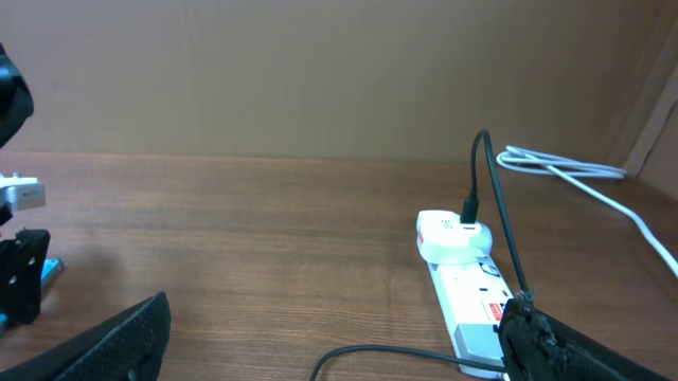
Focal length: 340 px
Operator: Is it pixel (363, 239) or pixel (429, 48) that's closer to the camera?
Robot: pixel (363, 239)
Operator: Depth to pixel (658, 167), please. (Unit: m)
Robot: 0.578 meters
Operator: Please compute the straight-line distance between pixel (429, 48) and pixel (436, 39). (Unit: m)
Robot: 0.016 meters
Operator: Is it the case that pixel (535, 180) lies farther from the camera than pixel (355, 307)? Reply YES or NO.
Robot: YES
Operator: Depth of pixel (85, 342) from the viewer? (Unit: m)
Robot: 0.066 meters
